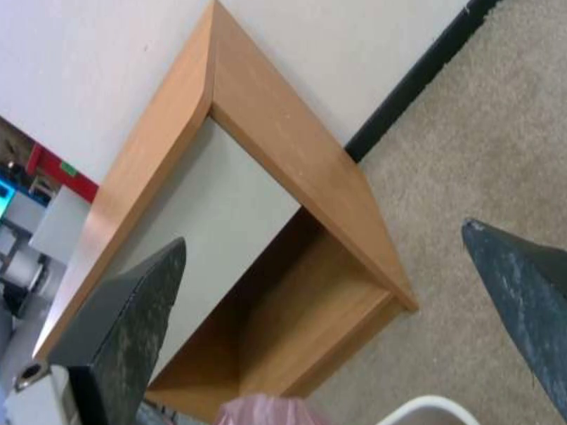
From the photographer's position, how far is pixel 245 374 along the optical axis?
0.742 m

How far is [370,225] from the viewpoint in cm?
62.3

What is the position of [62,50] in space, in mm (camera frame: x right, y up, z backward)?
(-414, 228, -656)

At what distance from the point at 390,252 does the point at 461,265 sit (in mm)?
124

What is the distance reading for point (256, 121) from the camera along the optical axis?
441 mm

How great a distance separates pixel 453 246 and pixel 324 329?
0.833 feet

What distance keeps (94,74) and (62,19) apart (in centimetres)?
8.5

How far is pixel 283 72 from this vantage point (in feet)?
2.428

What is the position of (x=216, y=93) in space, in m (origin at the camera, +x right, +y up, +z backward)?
(-0.074, 0.099, -0.386)

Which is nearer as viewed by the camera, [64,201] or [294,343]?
[294,343]

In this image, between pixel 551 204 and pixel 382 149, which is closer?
pixel 551 204

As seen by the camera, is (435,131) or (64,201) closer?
(435,131)

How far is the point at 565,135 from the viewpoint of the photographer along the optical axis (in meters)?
0.521

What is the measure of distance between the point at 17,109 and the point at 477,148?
0.898 meters

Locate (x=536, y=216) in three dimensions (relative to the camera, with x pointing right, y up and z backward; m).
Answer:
(0.388, -0.004, -0.507)

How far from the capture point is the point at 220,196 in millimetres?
434

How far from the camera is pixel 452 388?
0.501 meters

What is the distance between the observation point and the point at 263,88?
0.552m

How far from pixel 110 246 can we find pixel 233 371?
40.5cm

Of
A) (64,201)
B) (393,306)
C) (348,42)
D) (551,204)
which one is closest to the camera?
(551,204)

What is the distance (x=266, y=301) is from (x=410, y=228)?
33.8 centimetres

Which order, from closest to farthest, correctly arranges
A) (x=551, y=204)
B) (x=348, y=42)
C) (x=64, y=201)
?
(x=551, y=204) < (x=348, y=42) < (x=64, y=201)

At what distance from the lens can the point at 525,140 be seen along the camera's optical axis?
0.569 metres
